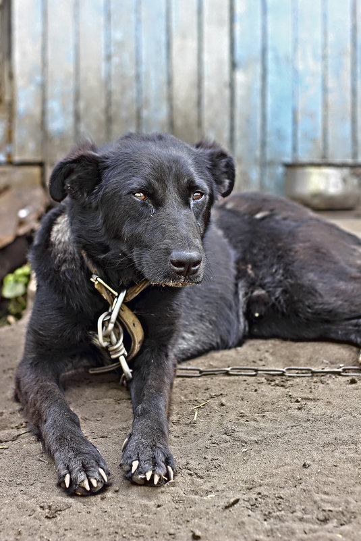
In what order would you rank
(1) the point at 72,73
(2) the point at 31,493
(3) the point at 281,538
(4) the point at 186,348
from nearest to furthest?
(3) the point at 281,538
(2) the point at 31,493
(4) the point at 186,348
(1) the point at 72,73

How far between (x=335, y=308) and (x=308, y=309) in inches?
6.4

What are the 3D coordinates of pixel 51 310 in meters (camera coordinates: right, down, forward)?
(-0.63, 0.20, 2.91)

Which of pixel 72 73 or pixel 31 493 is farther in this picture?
pixel 72 73

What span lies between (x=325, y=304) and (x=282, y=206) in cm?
90

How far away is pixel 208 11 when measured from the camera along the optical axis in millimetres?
5527

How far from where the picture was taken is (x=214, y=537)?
174 cm

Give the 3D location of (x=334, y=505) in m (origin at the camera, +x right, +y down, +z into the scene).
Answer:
(0.48, 0.73, 1.85)

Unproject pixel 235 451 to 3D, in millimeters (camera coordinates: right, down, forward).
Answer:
(210, 695, 2279)

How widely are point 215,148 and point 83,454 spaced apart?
72.6 inches

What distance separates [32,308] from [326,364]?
1.63 metres

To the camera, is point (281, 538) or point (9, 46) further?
point (9, 46)

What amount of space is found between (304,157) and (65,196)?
341 cm

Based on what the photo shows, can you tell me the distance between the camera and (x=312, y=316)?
376 centimetres

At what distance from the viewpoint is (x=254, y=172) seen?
5777 mm

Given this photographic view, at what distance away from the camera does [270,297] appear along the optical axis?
154 inches

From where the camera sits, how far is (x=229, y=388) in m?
2.96

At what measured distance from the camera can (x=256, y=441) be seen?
2.35 metres

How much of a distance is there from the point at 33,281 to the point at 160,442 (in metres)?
2.76

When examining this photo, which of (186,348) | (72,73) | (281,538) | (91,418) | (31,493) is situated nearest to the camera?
(281,538)

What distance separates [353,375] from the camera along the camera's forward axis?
3.02 metres

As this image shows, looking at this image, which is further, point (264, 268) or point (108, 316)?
point (264, 268)

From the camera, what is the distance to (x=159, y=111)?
18.4 ft
